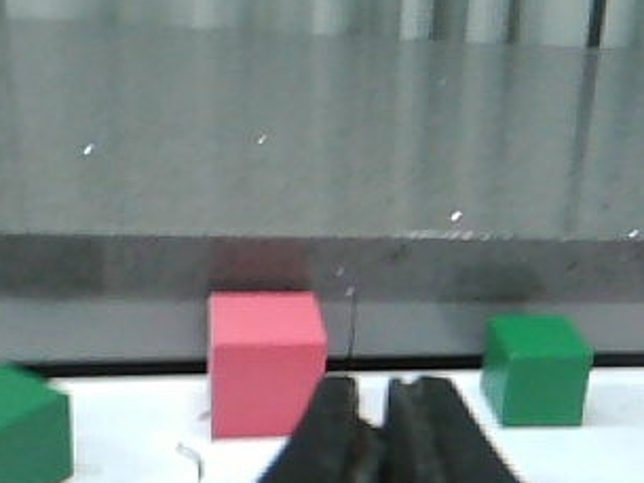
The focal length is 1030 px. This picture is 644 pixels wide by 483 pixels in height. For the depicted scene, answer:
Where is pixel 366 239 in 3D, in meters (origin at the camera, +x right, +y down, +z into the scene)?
(0.026, -0.001, 0.595)

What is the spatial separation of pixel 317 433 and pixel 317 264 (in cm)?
49.3

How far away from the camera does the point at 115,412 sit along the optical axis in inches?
22.72

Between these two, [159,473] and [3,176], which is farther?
[3,176]

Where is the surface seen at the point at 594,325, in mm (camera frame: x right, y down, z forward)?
(170, 53, 640)

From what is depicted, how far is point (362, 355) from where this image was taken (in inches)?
24.79

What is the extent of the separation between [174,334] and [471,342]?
0.179 meters

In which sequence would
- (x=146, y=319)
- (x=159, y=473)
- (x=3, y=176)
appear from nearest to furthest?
1. (x=159, y=473)
2. (x=146, y=319)
3. (x=3, y=176)

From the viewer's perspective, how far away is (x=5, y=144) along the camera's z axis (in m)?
0.711

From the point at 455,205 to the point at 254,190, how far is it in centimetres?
12.7

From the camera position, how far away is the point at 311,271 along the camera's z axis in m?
0.600

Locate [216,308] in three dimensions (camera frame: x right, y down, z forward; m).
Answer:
(-0.057, 0.037, 0.568)

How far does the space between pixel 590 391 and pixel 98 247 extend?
30.2cm

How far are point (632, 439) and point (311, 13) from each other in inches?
28.99

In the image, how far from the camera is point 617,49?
47.86 inches

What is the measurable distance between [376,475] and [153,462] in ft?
1.459

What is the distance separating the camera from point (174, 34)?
44.03 inches

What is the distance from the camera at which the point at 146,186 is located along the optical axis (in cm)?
64.7

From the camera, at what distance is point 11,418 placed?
1.580ft

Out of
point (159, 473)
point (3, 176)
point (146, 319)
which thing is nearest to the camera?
point (159, 473)

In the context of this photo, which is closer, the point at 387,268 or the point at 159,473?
the point at 159,473

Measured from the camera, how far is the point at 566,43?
4.051 ft

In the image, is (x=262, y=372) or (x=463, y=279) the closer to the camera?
(x=262, y=372)
